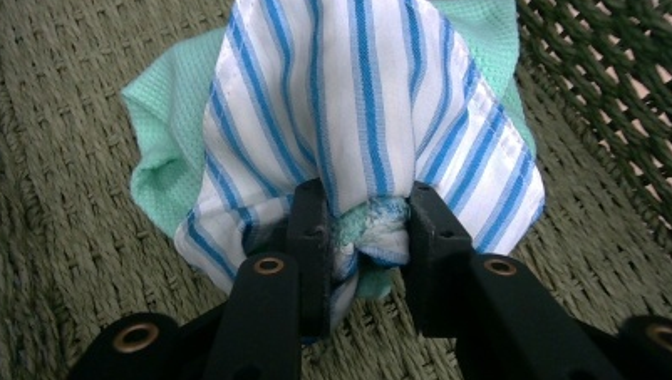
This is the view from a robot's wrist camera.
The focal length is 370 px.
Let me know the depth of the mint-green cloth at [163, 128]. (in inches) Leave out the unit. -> 5.5
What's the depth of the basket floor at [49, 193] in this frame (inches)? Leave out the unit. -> 6.5
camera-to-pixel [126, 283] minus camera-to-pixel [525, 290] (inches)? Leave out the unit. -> 3.6
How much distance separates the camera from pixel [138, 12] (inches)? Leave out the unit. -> 7.6
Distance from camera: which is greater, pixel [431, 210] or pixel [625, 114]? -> pixel [625, 114]
